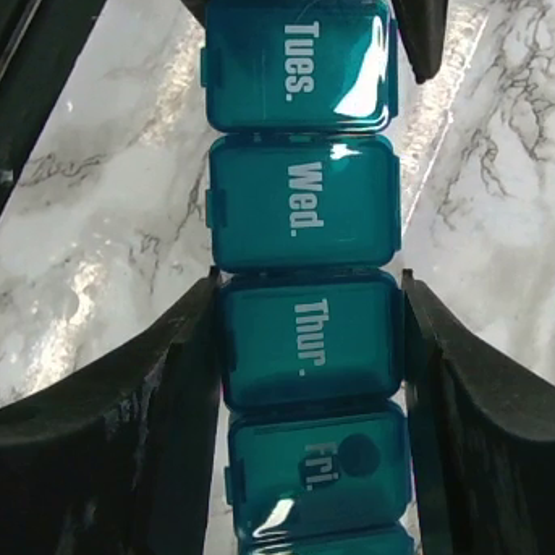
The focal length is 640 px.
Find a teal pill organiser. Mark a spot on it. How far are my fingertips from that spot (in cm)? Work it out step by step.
Where the fingertips would meet: at (314, 298), depth ≈ 14.9 cm
Teal pill organiser: at (295, 63), depth ≈ 13.1 cm
Forward = object depth - fingertip depth = 13.1 - 14.9 = -1.8 cm
Right of the fingertips ≈ -0.3 cm
Down from the fingertips ≈ -5.0 cm
Straight-line distance = √(forward² + right² + down²) = √((-1.8)² + (-0.3)² + (-5.0)²) = 5.3 cm
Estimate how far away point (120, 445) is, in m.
0.07
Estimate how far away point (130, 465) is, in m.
0.08
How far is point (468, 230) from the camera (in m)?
0.32
